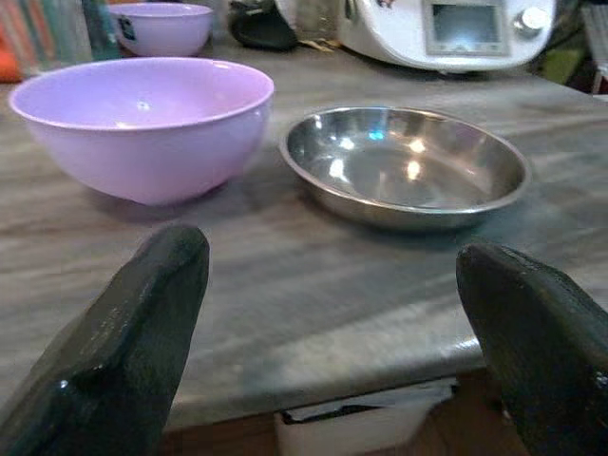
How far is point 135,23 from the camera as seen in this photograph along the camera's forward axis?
0.472 m

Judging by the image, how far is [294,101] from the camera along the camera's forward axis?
16.04 inches

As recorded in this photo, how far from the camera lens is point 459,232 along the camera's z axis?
0.220 m

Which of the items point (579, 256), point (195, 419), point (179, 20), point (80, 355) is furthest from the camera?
point (179, 20)

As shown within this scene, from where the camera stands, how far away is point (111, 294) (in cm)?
6.6

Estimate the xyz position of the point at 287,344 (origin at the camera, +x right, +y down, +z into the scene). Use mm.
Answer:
(-7, 47, 157)

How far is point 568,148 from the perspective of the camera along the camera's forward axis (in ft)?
1.077

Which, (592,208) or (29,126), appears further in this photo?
(592,208)

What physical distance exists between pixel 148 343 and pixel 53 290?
142 millimetres

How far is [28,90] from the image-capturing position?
0.705 ft

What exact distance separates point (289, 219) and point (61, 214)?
0.133m

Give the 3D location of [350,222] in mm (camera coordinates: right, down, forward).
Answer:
(26, -3, 225)

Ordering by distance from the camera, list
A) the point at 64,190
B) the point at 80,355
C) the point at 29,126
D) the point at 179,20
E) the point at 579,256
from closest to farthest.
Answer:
the point at 80,355 < the point at 29,126 < the point at 579,256 < the point at 64,190 < the point at 179,20

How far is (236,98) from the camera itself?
0.859 feet

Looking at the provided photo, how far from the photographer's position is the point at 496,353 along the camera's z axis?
8.2 centimetres

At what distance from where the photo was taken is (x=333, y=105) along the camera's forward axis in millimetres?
400

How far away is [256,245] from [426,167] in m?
0.142

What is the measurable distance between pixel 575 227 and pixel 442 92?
27.5 cm

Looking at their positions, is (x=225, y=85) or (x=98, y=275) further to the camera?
(x=225, y=85)

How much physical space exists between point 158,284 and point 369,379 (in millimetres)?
108

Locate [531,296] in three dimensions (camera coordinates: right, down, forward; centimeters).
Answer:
(4.2, 1.3, 7.1)

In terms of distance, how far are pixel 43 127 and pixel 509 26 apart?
1.813ft

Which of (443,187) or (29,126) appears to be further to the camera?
(443,187)
